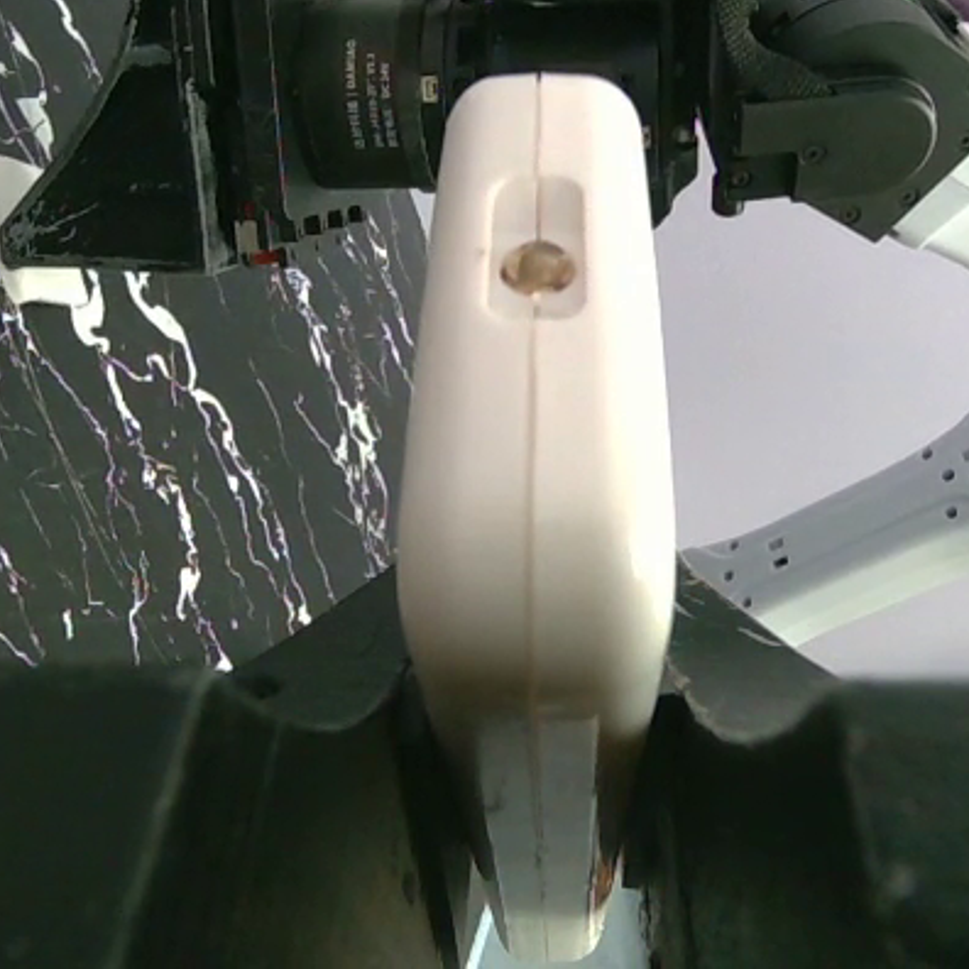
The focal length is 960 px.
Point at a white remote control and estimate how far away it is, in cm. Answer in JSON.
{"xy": [534, 505], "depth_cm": 5.5}
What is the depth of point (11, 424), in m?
0.29
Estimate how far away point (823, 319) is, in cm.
78.7
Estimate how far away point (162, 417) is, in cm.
36.3
